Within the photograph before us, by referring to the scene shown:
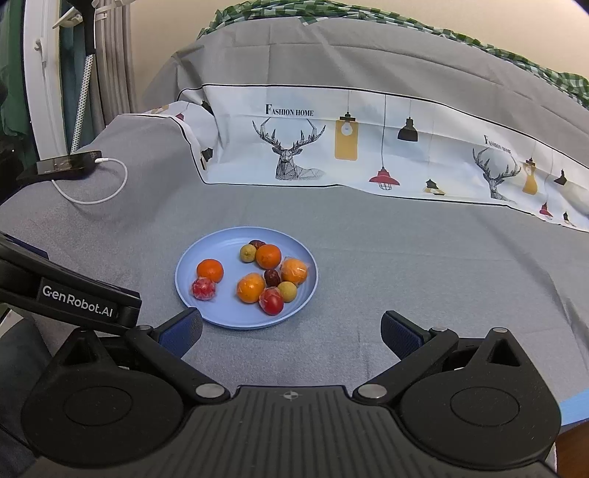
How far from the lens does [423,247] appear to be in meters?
0.476

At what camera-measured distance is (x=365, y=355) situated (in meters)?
0.303

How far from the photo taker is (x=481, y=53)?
20.19 inches

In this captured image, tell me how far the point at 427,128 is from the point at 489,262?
0.398 m

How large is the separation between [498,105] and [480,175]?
23.1cm

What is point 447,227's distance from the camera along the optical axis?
0.529 meters

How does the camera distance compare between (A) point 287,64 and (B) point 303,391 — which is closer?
(B) point 303,391

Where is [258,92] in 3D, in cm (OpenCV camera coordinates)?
(-9.1, -41.5, 65.7)

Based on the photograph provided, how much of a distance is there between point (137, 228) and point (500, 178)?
93.4 centimetres

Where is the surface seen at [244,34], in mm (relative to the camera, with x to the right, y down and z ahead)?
(-135, -600, 600)

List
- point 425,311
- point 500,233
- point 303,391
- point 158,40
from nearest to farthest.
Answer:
point 303,391, point 425,311, point 500,233, point 158,40

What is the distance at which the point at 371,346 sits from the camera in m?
0.314

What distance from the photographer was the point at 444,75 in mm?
561

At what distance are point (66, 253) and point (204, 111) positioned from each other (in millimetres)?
524

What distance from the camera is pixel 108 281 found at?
0.310 m

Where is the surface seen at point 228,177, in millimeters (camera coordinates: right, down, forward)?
(-156, -172, 654)

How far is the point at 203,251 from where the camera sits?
1.382ft

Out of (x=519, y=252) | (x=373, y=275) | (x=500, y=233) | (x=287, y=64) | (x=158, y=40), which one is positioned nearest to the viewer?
(x=373, y=275)

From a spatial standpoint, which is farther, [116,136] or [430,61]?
[430,61]

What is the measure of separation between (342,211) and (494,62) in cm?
69.1

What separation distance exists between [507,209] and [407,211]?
349 millimetres

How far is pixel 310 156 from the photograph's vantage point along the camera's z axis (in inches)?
27.28

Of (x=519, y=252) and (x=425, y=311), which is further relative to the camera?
(x=519, y=252)
